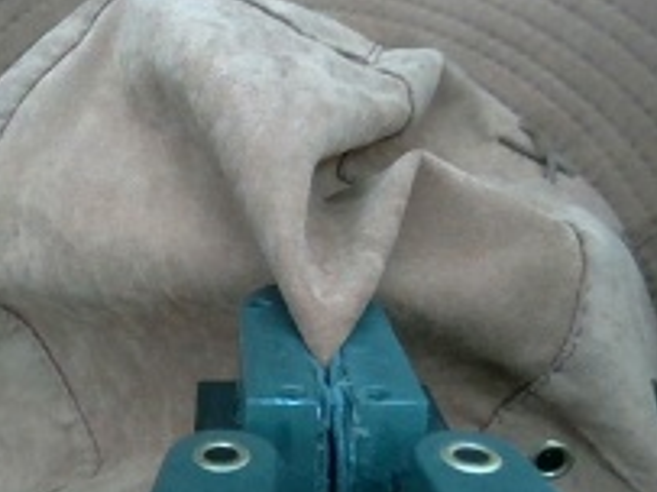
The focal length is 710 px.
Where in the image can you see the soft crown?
[334,257]

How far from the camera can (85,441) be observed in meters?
0.13

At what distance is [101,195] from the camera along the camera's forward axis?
0.373 ft

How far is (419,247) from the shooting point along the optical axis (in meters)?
0.11

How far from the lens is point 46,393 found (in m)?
0.13

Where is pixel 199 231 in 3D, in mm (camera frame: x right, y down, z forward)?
(-21, -2, 111)

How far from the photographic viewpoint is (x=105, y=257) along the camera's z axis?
4.38 inches

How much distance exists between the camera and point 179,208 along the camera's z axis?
0.11 m

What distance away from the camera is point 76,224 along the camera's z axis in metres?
0.11

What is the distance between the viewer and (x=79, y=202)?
0.11 meters
